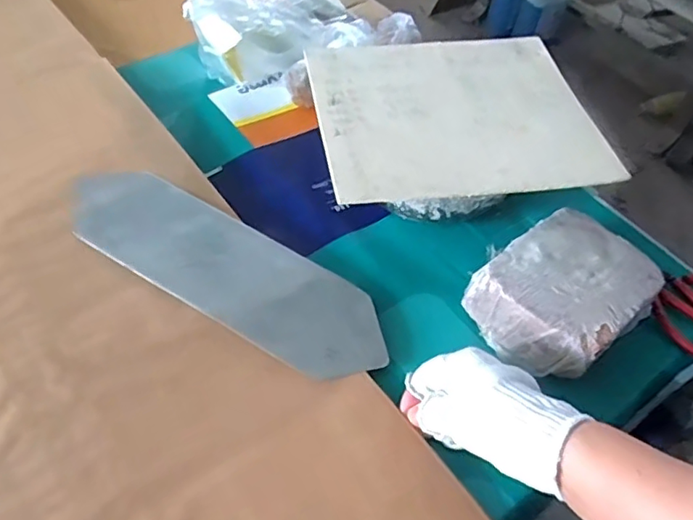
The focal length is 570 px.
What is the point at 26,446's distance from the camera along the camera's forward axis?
16.10 inches

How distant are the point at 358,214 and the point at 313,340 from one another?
162 mm

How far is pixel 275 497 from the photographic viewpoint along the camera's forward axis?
1.324 ft

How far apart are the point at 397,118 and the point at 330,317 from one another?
0.220 meters

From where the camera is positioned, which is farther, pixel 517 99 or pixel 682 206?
pixel 682 206

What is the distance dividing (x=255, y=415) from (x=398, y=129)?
1.009 ft

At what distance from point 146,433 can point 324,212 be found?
0.892 ft

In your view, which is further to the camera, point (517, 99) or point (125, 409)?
point (517, 99)

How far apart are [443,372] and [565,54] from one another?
2144 mm

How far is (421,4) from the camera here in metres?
2.349

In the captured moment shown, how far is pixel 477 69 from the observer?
0.632m

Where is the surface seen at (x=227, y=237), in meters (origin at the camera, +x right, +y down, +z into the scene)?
(-0.113, -0.021, 0.538)

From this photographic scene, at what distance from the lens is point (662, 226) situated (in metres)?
1.618

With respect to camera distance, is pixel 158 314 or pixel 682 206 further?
pixel 682 206

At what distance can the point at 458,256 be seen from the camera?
1.873ft

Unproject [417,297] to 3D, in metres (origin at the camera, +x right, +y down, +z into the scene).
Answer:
(0.066, 0.035, 0.534)

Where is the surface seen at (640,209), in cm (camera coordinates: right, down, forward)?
(83.5, -14.3, 163.6)

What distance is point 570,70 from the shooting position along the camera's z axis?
7.473 feet

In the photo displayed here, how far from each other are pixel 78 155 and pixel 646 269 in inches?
22.02

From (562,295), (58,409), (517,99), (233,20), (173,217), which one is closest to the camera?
(58,409)

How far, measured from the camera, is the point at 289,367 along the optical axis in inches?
18.33

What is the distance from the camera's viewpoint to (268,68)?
0.701m

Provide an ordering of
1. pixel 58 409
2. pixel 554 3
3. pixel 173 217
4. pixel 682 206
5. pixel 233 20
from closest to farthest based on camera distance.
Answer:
pixel 58 409, pixel 173 217, pixel 233 20, pixel 682 206, pixel 554 3
